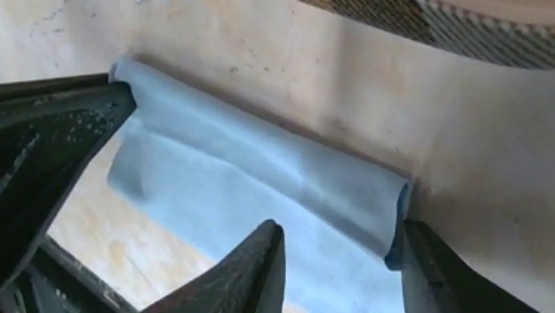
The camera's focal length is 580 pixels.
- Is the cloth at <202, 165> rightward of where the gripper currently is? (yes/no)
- No
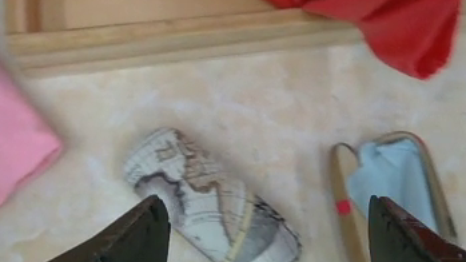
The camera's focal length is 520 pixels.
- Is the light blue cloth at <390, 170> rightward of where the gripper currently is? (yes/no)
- Yes
